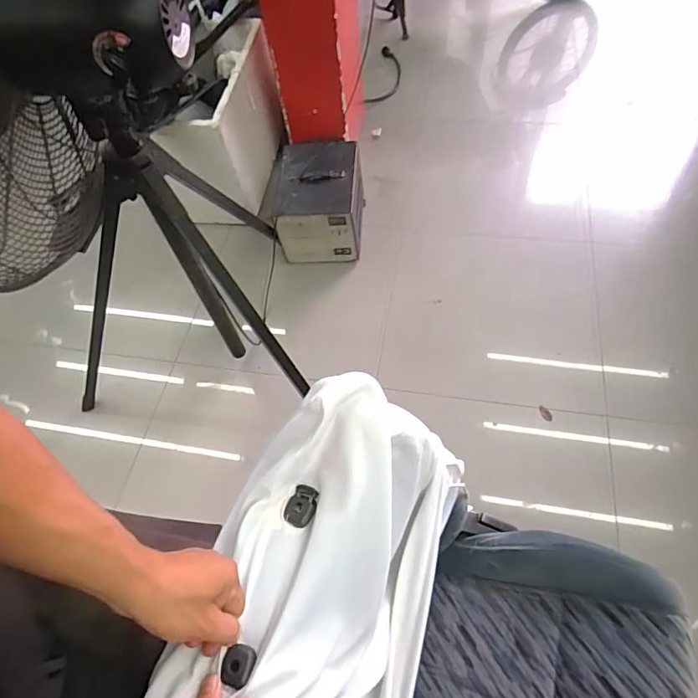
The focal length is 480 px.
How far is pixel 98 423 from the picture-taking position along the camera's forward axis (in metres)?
1.38

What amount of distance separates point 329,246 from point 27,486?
128.2 centimetres

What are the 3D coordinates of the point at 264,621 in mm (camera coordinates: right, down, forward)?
(-80, 261, 464)

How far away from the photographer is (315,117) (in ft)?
5.64

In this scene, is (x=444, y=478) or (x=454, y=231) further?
(x=454, y=231)

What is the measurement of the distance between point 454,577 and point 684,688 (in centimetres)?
39.8

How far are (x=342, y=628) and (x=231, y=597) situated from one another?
14.0 cm

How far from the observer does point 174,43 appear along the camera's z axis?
581 millimetres

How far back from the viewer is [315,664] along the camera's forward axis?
0.47 m

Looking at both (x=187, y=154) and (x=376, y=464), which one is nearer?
(x=376, y=464)

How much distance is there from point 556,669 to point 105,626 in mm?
818

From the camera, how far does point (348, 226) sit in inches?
57.25

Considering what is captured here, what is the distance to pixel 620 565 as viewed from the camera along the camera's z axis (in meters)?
0.90

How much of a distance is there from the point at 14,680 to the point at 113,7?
654 millimetres

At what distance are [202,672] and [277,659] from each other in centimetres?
6.8

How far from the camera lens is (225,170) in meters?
1.45

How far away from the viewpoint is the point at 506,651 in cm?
89.6

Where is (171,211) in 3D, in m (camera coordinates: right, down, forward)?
(-0.310, -0.240, 0.845)

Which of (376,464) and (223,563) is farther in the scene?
(376,464)

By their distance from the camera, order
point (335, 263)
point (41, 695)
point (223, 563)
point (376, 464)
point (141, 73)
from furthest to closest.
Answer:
point (335, 263) → point (141, 73) → point (376, 464) → point (223, 563) → point (41, 695)

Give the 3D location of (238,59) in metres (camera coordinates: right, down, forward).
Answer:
(-0.354, -0.931, 1.562)

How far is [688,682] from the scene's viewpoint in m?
0.81

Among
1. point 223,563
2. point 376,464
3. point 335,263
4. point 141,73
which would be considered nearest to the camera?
point 223,563
